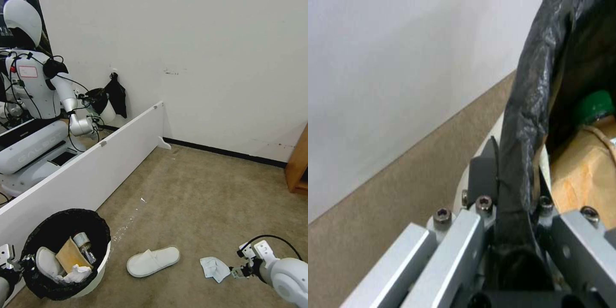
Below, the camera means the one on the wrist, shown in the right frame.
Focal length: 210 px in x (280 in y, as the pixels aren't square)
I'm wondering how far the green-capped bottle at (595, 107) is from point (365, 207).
448 millimetres
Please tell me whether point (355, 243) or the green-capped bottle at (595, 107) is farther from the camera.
point (355, 243)
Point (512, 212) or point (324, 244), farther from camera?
point (324, 244)
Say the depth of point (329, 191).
422 millimetres
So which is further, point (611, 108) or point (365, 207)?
point (365, 207)
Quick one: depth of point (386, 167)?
493 millimetres
